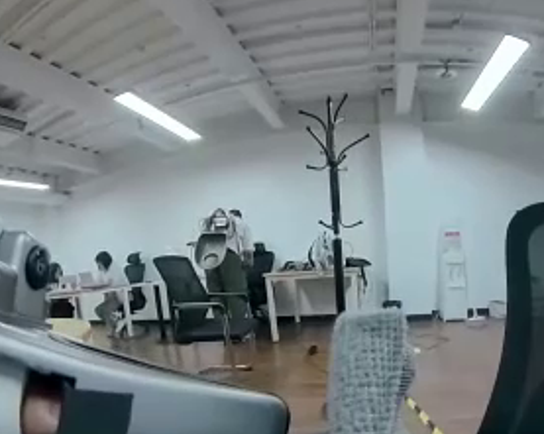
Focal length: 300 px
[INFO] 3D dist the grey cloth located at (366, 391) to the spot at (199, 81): 3.9 metres
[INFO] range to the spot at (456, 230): 3.2 metres
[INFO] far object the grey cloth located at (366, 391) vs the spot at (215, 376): the spot at (215, 376)
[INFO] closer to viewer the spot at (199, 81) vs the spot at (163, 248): the spot at (199, 81)
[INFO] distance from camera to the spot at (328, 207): 3.7 metres
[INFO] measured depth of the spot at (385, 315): 0.1 metres
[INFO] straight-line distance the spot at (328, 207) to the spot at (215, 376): 2.4 metres
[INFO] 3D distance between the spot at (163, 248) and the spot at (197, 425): 4.6 metres
